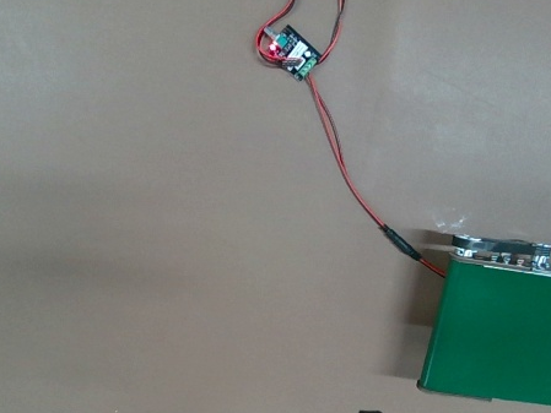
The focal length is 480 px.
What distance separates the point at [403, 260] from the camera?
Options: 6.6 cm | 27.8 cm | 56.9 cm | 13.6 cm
56.9 cm
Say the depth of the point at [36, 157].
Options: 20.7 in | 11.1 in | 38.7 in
20.7 in
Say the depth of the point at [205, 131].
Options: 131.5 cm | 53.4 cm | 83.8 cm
53.4 cm
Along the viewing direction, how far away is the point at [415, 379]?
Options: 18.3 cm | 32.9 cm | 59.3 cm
59.3 cm
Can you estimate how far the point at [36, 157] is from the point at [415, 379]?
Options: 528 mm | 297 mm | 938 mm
528 mm
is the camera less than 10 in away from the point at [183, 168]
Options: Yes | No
No
